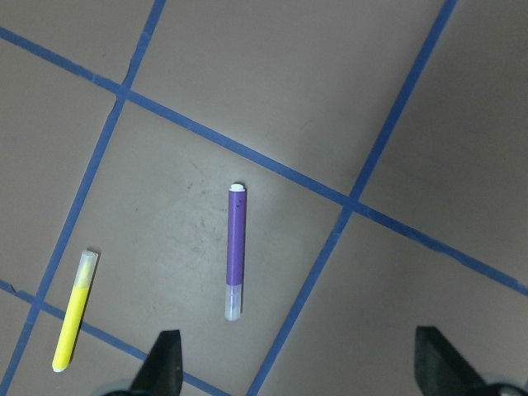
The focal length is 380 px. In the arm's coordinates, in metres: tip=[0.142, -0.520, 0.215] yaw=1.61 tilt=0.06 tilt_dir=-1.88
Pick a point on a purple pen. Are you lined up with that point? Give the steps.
Purple pen: pixel (237, 191)
Going straight down, the gripper lands at: (292, 237)
Error right in the picture ~ -0.050 m
Error up in the picture ~ 0.047 m
Picture right, in the arm's axes = (cos(yaw), sin(yaw)) = (cos(1.61), sin(1.61)) = (-0.039, 0.999)
Picture up, in the arm's axes = (-sin(yaw), cos(yaw)) = (-0.999, -0.039)
Move = error right * picture right + error up * picture up = -0.050 * (-0.039, 0.999) + 0.047 * (-0.999, -0.039) = (-0.045, -0.052) m
Goal = tip + move = (0.142, -0.520) + (-0.045, -0.052) = (0.097, -0.572) m
Distance to move = sqrt((-0.045)**2 + (-0.052)**2) = 0.069 m
Lined up (within 0.02 m)? 0.069 >= 0.02, so no
